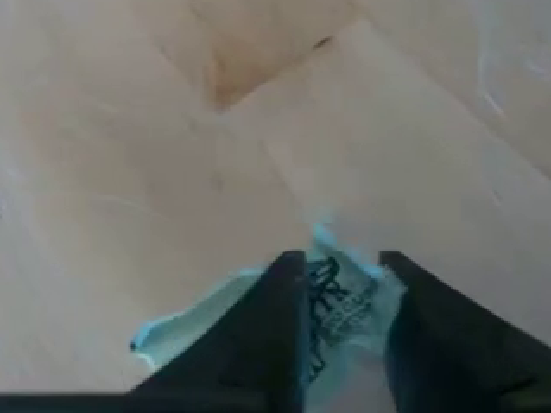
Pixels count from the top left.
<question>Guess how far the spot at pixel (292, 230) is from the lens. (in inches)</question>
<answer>~3.8in</answer>
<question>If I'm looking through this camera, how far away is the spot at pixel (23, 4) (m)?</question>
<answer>~0.128m</answer>
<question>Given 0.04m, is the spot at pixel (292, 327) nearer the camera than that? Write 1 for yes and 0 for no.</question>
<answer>0</answer>
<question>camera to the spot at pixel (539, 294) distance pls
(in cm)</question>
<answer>~8.9cm</answer>
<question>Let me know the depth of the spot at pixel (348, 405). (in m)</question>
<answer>~0.088m</answer>
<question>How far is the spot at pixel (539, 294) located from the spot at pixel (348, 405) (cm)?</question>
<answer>~3.5cm</answer>
